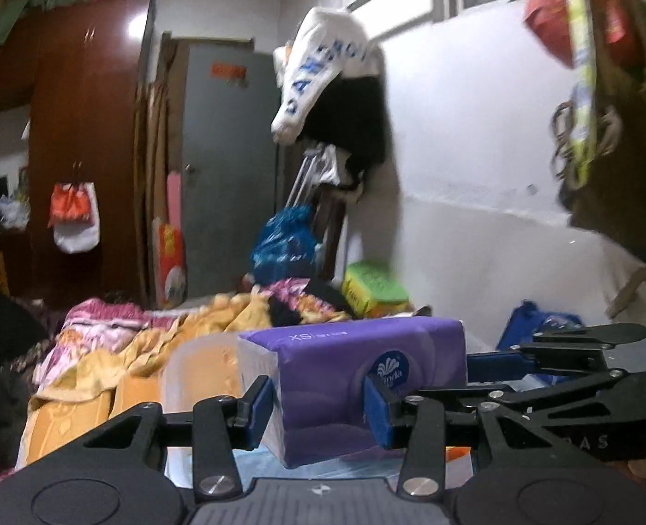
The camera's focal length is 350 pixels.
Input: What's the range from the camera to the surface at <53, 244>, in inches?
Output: roughly 70.8in
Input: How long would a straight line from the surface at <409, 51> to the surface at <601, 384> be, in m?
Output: roughly 1.399m
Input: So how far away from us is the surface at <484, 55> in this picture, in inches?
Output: roughly 33.4in
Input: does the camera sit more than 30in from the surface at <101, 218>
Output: yep
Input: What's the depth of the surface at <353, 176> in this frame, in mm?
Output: roughly 1414mm
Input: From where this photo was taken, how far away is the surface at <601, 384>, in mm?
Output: roughly 113mm
